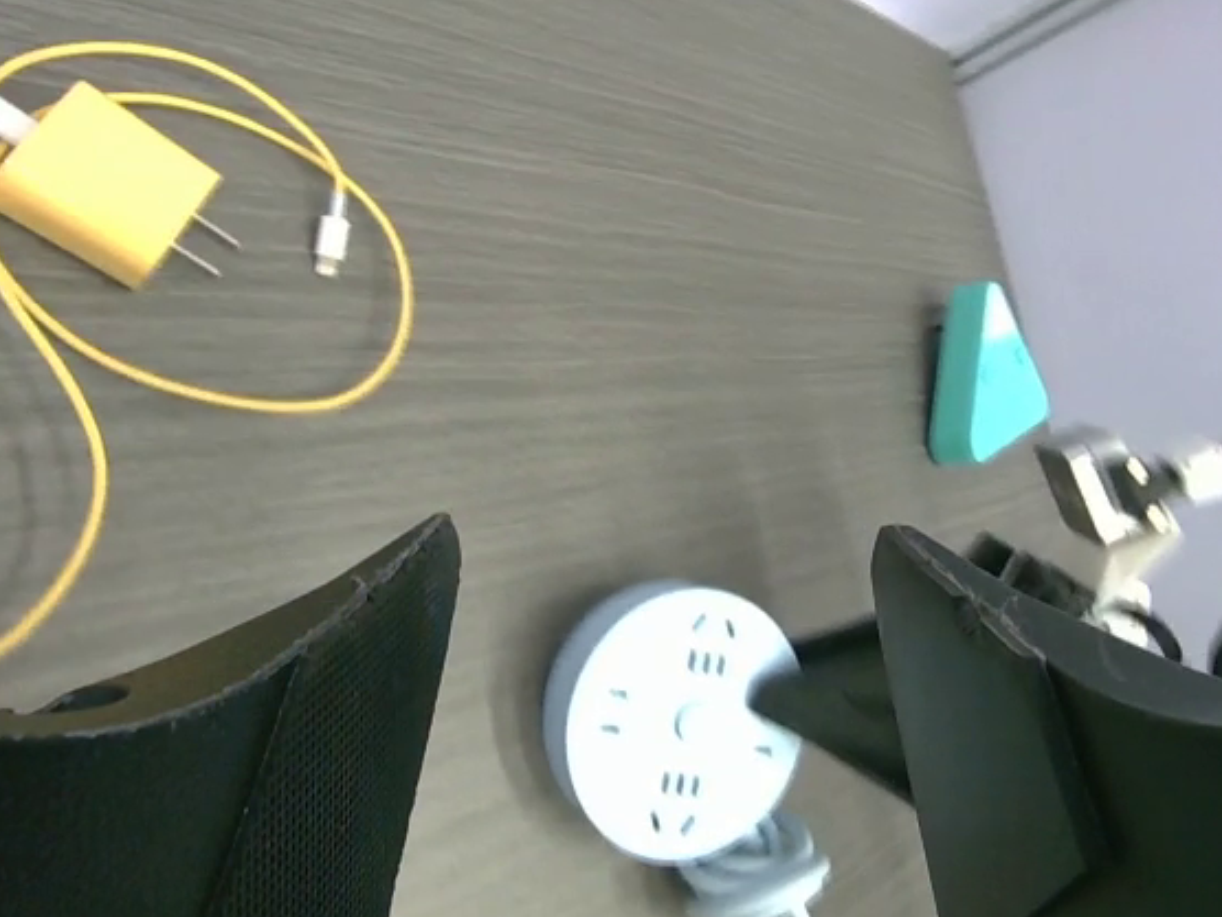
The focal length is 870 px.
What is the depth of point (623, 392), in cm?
39.8
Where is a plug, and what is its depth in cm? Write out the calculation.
Pixel: (97, 181)
Endpoints: (61, 247), (145, 121)
Size in the image = √((145 - 61)² + (247 - 121)²) = 151 px
True size ≈ 4.4 cm
Depth = focal length · true size / size in the image = 870 · 4.4 / 151 = 25.4 cm
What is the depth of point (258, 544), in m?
0.271
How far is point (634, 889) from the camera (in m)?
0.338
